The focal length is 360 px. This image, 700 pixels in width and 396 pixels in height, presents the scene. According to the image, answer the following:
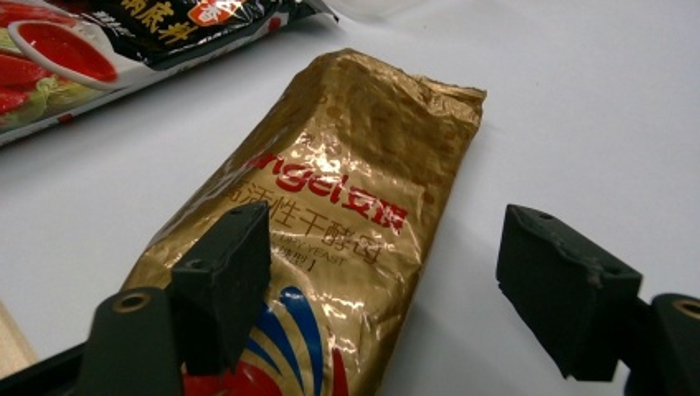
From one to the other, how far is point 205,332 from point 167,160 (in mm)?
115

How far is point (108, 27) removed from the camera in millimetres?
176

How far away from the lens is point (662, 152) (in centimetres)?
18.5

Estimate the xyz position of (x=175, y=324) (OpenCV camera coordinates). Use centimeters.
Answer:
(-3.0, 2.2, 6.2)

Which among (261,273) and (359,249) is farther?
(359,249)

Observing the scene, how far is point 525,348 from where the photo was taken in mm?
122

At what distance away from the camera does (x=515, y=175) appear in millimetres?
168

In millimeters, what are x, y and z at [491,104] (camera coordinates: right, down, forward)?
(78, -52, 197)

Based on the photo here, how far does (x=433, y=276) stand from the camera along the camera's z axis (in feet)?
0.44

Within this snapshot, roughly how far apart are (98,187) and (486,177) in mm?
169

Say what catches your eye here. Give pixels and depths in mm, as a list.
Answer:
- gold packet [364, 139]: 139 mm

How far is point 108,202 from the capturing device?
14.4 cm

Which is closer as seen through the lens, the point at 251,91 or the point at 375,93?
the point at 375,93

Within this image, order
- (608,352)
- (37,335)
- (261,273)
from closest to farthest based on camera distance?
(608,352) < (261,273) < (37,335)

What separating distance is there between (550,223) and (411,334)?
0.06 m

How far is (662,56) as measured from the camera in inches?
9.43

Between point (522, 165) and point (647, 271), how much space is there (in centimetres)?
6.5

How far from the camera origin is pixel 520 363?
0.12 m
